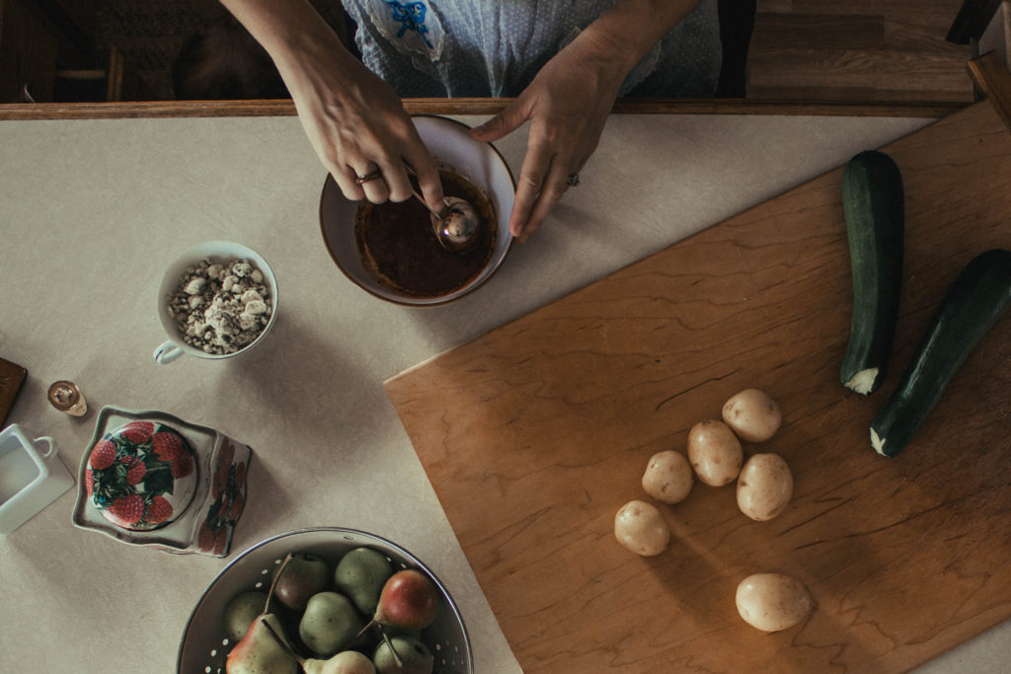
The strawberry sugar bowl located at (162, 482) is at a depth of 25.6 inches.
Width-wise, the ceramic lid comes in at 3.2 inches.
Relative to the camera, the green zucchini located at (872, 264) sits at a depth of 28.9 inches.
